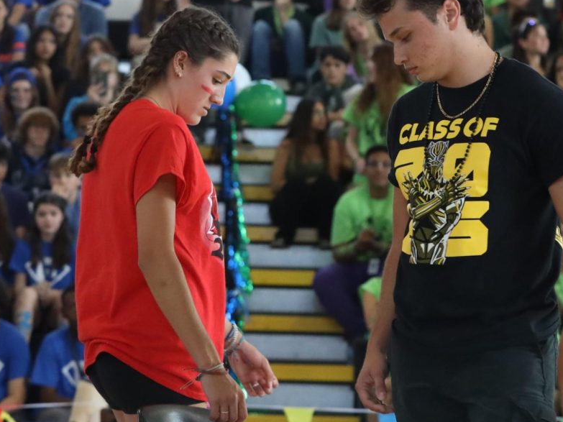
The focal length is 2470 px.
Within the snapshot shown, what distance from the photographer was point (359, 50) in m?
18.9

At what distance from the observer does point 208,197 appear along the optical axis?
5.91 metres

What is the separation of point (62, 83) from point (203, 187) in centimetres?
1255

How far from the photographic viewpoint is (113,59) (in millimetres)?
17953

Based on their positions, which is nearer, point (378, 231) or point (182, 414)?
point (182, 414)

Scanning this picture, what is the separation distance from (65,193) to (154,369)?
10.3 m

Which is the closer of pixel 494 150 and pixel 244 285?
pixel 494 150

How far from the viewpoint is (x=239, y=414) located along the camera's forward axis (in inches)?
221

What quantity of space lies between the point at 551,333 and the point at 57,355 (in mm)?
8031

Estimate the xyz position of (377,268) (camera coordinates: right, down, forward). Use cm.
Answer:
(58, 35, 1481)

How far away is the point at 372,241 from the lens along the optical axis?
48.7 feet

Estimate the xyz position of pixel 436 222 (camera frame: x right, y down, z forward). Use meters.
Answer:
(0.36, 0.03, 5.71)

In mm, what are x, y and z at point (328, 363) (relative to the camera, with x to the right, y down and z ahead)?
(293, 955, 15470)

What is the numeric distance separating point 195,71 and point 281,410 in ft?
19.9

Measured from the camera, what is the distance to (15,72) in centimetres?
1784

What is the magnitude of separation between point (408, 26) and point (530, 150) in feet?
1.37

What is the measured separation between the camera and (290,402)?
15.1 metres

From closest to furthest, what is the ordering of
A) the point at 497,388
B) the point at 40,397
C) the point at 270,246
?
the point at 497,388
the point at 40,397
the point at 270,246

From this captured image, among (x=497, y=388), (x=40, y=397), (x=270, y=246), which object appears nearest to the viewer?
(x=497, y=388)

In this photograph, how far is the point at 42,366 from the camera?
1338cm

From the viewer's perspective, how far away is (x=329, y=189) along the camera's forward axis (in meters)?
16.4

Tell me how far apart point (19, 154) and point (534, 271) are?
455 inches

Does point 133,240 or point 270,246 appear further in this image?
point 270,246
